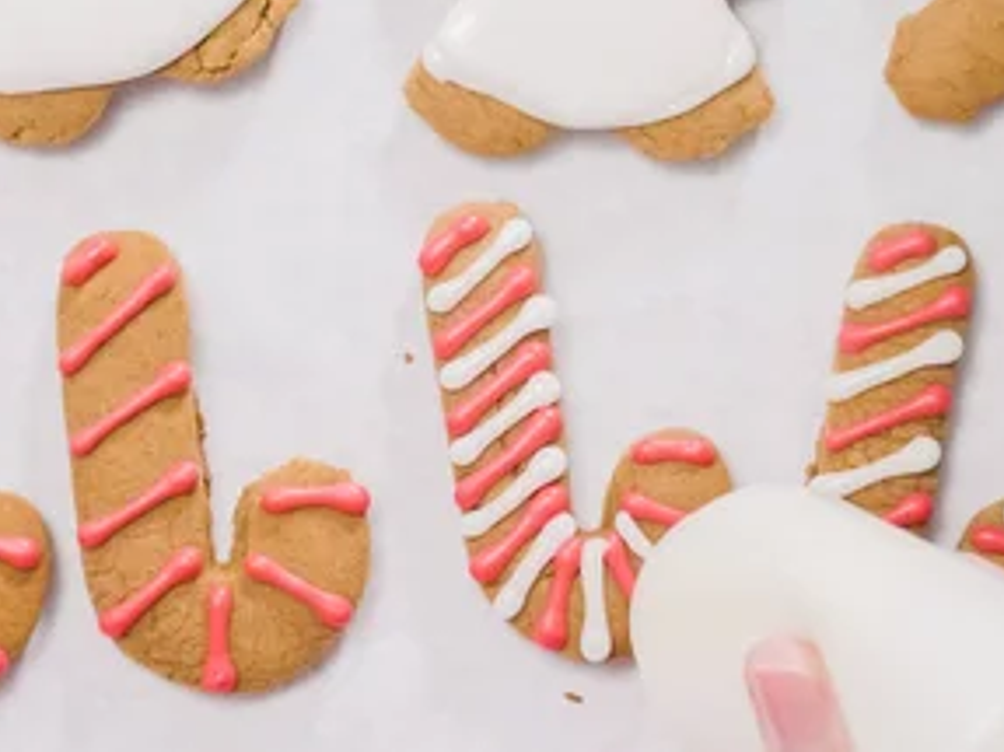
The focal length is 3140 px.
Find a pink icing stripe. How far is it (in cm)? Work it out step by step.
Location: (893, 417)
Opposite edges: (827, 445), (949, 393)
Size in the image = √((949 − 827)² + (445 − 393)²) = 133 px
Actual size ≈ 2.4 cm
Distance = focal length × actual size ÷ size in the image = 3140 × 2.4 ÷ 133 = 56.7 cm
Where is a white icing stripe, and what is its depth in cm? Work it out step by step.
Location: (897, 365)
Opposite edges: (827, 396), (963, 341)
Size in the image = √((963 − 827)² + (396 − 341)²) = 147 px
Actual size ≈ 2.6 cm
Distance = focal length × actual size ÷ size in the image = 3140 × 2.6 ÷ 147 = 55.5 cm
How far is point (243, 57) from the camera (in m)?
0.56
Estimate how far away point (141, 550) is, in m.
0.57
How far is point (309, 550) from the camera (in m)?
0.56
